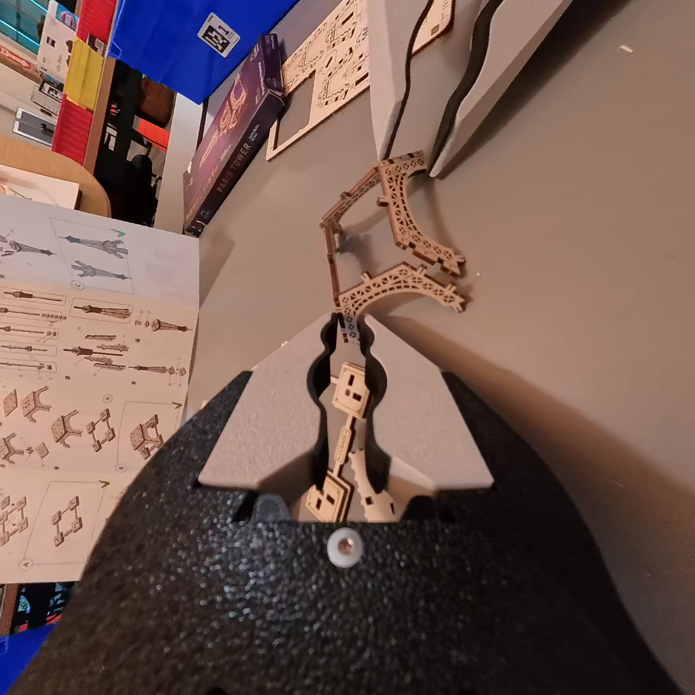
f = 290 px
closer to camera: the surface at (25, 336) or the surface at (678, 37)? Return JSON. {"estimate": "surface at (678, 37)"}
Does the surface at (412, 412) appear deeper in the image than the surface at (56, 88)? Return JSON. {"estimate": false}
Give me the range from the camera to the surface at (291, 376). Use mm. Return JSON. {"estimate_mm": 94}
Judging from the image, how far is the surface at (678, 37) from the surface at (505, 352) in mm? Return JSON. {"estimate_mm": 109}
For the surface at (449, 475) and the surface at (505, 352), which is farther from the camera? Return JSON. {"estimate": "surface at (505, 352)"}
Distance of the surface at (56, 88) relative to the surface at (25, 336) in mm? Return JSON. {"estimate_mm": 5660}
